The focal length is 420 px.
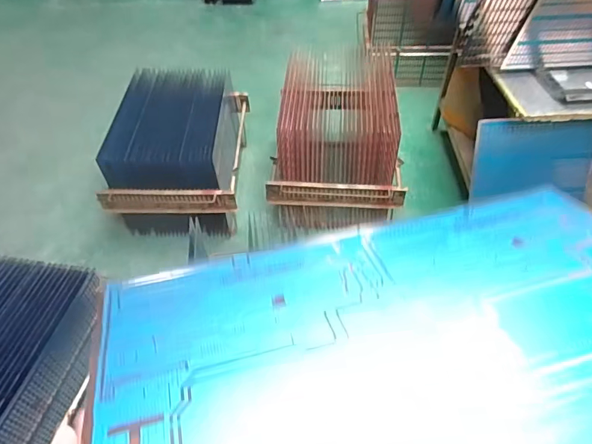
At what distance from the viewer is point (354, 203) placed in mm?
1242

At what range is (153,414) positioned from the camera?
0.290m

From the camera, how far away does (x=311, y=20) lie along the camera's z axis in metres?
2.219

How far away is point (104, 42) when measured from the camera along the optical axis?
2169mm

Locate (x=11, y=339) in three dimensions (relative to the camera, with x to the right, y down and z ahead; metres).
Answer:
(-0.543, 0.224, 0.812)

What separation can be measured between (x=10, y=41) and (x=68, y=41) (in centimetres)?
27.9

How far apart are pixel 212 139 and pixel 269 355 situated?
0.943 metres

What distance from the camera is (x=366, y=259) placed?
415 millimetres

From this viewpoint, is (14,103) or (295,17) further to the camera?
(295,17)

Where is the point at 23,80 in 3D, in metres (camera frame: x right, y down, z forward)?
(-1.261, -0.656, 1.968)

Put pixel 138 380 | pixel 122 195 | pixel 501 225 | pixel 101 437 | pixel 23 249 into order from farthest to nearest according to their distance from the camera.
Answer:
pixel 23 249, pixel 122 195, pixel 501 225, pixel 138 380, pixel 101 437

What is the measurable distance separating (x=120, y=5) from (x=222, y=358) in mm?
2514

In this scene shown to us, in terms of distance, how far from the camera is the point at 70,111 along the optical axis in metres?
1.907

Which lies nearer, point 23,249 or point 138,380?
point 138,380

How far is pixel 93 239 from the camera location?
1324 mm

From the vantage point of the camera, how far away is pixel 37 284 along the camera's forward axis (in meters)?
0.872

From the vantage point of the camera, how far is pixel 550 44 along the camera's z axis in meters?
1.012

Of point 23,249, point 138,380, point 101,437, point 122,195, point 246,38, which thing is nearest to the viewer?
point 101,437

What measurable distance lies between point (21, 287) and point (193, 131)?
1.901 ft

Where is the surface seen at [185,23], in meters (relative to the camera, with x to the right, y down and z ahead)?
(-0.585, -1.045, 2.240)

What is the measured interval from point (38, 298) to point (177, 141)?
532 mm

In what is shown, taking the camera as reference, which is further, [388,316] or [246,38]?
[246,38]

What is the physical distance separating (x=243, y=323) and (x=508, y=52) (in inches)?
36.95
